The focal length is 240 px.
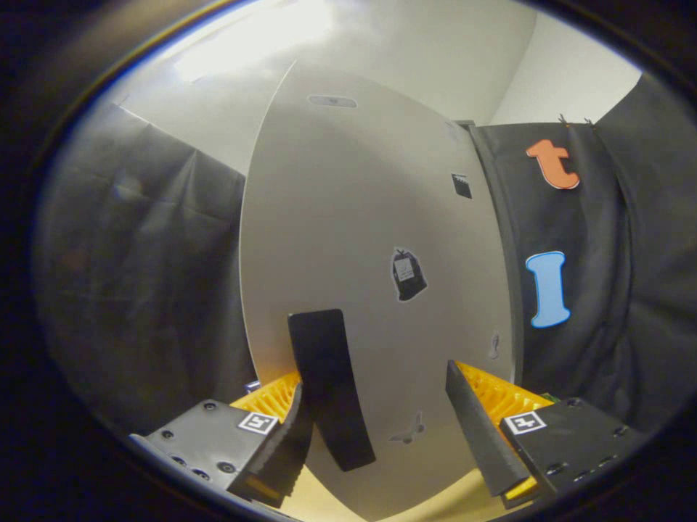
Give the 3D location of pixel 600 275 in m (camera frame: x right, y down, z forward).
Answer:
(0.874, 0.049, 0.482)

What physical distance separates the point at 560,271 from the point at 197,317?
1.30 metres

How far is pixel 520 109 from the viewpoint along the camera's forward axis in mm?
1055

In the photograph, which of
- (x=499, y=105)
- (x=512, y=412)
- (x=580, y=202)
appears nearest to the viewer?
(x=512, y=412)

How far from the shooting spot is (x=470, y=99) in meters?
1.36

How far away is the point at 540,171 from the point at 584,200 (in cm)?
22.1

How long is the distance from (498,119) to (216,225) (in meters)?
2.32

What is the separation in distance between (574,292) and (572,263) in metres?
0.12

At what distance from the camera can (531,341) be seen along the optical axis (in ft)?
2.00

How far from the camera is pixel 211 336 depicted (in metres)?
0.74

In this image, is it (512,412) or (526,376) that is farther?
(526,376)

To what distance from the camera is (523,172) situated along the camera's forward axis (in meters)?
0.65

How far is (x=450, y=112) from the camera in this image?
1.60 metres

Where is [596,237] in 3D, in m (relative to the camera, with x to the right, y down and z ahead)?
(0.867, -0.117, 0.495)

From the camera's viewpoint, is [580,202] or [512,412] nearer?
[512,412]

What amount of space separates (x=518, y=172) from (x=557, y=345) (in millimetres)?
774

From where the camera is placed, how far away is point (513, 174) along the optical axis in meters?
0.68

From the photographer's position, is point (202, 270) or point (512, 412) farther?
point (202, 270)

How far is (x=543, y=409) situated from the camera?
0.05 metres

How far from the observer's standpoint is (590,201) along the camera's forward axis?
504 millimetres

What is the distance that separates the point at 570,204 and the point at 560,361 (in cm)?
69.1

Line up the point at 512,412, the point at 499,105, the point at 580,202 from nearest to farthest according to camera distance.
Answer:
1. the point at 512,412
2. the point at 580,202
3. the point at 499,105

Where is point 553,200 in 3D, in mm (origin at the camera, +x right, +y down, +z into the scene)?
(717, -271, 595)
